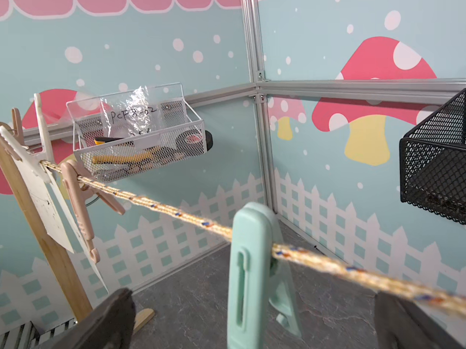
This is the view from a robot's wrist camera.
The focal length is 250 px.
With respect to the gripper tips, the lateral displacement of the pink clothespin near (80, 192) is 5.4 inches to the left.
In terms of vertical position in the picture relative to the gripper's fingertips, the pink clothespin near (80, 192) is further up.
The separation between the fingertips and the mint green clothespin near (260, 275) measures 0.6 inches.
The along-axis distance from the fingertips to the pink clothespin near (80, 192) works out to 4.1 inches.
